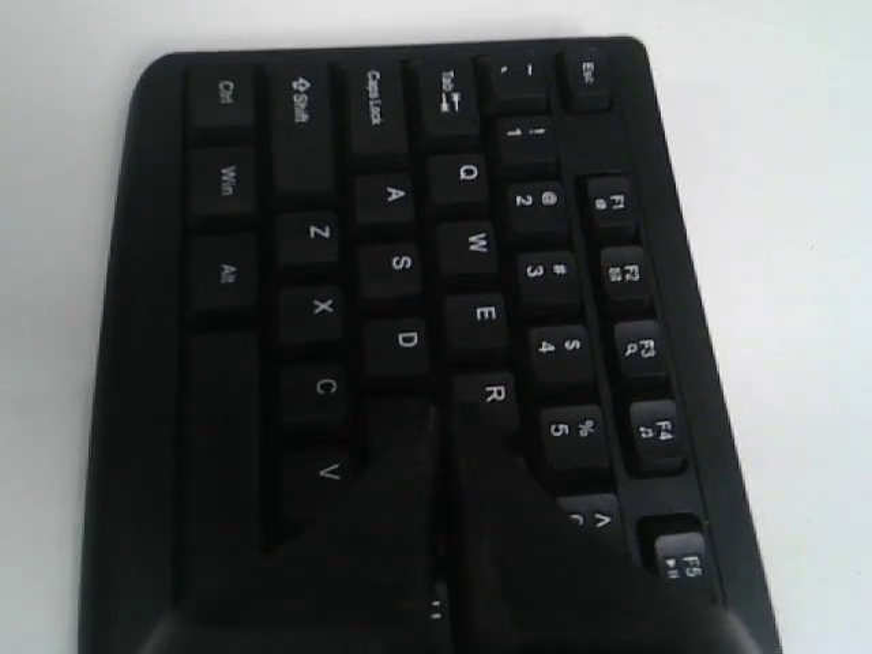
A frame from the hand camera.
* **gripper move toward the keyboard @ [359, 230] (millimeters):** 19 left; 32 up; 57 forward
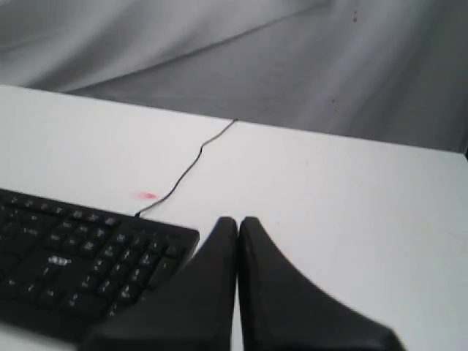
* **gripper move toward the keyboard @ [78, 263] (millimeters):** 138 left; 126 down; 174 forward
